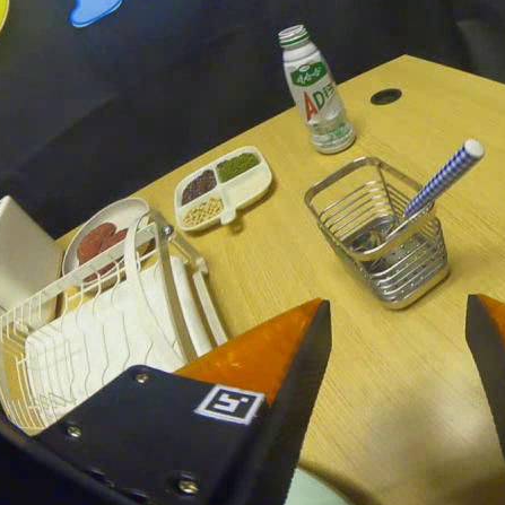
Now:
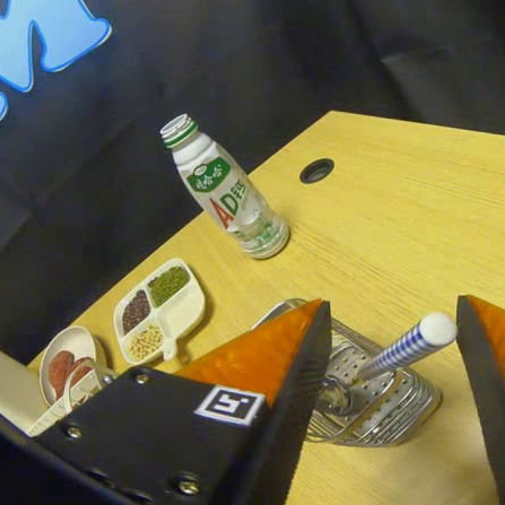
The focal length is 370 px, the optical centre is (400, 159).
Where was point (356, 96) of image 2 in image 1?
[430, 47]
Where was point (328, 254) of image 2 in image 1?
[385, 157]
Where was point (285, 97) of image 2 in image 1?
[368, 39]
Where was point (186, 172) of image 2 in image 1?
[292, 68]
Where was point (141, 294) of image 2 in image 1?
[208, 173]
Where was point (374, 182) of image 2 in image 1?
[432, 112]
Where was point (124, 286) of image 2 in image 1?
[192, 166]
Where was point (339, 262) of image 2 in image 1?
[393, 164]
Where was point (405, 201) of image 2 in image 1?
[455, 131]
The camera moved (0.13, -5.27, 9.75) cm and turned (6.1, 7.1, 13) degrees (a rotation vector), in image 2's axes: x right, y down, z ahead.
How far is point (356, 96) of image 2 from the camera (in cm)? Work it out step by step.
Match in image 1: (430, 47)
Lens distortion: too large to triangulate
Depth: about 89.0 cm
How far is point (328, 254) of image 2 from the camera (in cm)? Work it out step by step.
Match in image 1: (385, 157)
Lens distortion: too large to triangulate
Depth: about 36.6 cm
